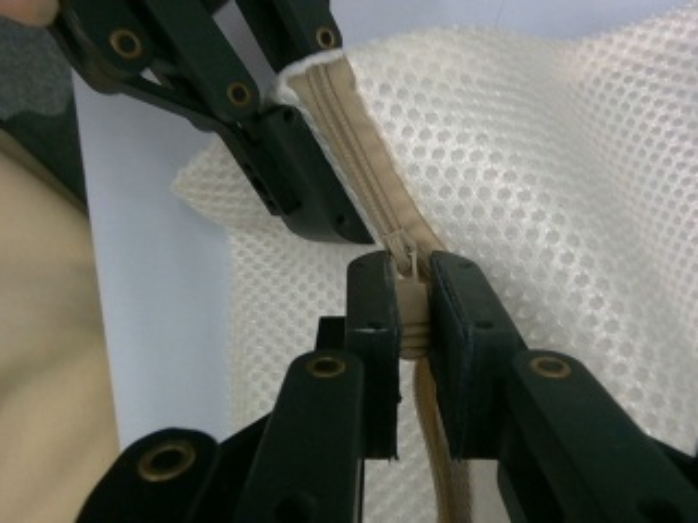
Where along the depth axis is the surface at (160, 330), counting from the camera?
Around 6.6 inches
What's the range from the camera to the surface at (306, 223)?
Around 4.6 inches
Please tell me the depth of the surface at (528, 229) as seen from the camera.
Around 4.3 inches
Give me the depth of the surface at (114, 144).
Around 6.9 inches
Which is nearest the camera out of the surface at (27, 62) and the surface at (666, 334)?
The surface at (666, 334)
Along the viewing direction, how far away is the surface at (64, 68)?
Around 35.7 inches
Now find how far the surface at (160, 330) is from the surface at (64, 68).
Around 37.6 inches
